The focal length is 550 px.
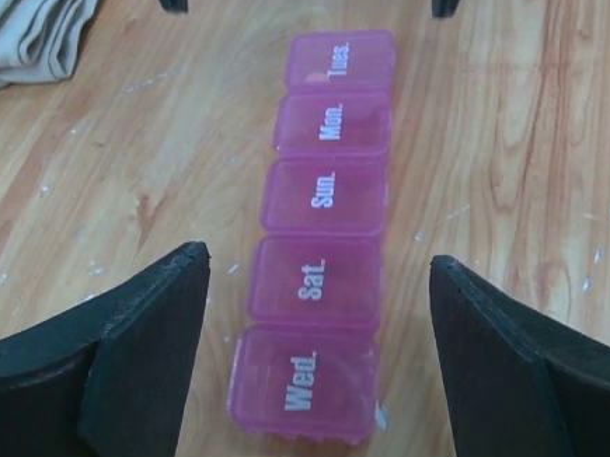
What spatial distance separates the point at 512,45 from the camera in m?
0.211

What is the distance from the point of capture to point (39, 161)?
23.7 cm

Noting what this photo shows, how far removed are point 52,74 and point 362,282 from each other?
183 millimetres

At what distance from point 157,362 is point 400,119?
13.6cm

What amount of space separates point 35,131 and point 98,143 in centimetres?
3.5

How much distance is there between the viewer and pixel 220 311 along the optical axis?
0.188 meters

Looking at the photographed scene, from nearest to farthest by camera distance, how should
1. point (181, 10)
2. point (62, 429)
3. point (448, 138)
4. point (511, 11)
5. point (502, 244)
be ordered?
point (62, 429)
point (181, 10)
point (502, 244)
point (448, 138)
point (511, 11)

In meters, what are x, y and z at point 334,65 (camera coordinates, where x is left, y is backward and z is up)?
(-0.011, -0.196, 0.060)

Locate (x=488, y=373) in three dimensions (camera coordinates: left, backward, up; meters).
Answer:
(-0.033, -0.098, -0.026)

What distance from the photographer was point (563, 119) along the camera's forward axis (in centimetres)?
19.2

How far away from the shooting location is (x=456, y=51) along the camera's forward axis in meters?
0.216

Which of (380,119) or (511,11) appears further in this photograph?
(511,11)

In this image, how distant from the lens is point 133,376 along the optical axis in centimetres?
9.5

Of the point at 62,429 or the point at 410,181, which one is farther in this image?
the point at 410,181

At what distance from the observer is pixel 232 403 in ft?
0.497

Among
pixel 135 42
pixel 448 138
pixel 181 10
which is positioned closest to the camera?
pixel 181 10

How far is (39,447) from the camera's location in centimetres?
6.5

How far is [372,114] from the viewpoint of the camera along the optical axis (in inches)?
7.24

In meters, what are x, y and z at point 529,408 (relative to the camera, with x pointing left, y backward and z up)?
(-0.032, -0.079, -0.026)

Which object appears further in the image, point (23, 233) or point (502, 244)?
point (23, 233)

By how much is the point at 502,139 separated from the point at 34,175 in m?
0.191

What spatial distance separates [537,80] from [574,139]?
0.029 metres

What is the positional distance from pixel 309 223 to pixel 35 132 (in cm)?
15.0
